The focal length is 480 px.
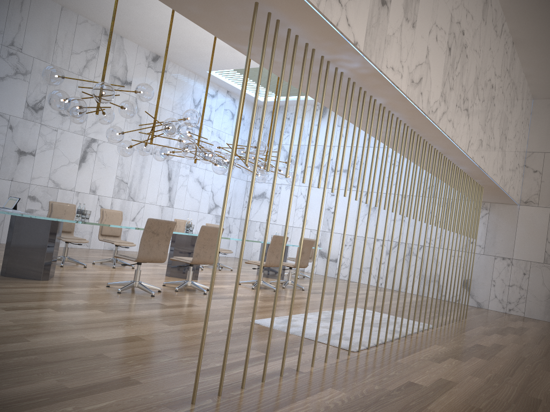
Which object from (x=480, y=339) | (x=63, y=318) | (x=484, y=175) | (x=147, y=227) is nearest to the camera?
(x=63, y=318)

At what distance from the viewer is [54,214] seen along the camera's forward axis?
21.0ft

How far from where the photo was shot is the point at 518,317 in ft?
34.1

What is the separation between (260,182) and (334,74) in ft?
19.3

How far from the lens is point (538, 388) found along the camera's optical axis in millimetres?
4420

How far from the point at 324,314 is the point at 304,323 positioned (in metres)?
2.94

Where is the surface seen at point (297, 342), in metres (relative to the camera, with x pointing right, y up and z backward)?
(0.22, -1.37, -4.79)

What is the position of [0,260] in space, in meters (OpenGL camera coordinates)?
(-4.11, -0.83, -7.14)

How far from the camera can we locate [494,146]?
313 inches

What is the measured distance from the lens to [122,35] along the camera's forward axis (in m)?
11.0

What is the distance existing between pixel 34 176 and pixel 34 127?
100 centimetres

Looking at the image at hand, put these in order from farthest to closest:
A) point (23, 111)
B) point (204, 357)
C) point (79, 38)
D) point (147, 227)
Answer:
point (79, 38) > point (23, 111) > point (147, 227) > point (204, 357)

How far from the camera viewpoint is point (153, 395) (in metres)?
2.84

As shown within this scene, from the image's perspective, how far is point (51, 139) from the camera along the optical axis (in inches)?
392

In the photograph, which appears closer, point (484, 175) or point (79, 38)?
point (484, 175)

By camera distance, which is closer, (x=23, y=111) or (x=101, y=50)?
(x=23, y=111)

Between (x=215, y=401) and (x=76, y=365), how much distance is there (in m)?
1.00

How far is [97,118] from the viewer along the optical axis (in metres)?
7.38

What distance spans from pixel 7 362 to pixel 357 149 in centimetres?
312

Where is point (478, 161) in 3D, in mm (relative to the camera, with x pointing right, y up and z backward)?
(3039, 669, -7102)

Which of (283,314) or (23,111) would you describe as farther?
(23,111)

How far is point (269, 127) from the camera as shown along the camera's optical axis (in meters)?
15.3

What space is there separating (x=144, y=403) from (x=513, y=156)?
915cm
